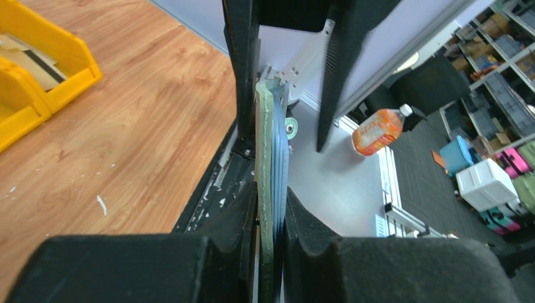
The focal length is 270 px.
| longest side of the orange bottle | 20.5 centimeters |
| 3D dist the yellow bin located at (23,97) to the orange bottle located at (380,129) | 82.1 centimeters |
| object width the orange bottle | 10.2 centimeters |
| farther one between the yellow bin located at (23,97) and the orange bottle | the orange bottle |
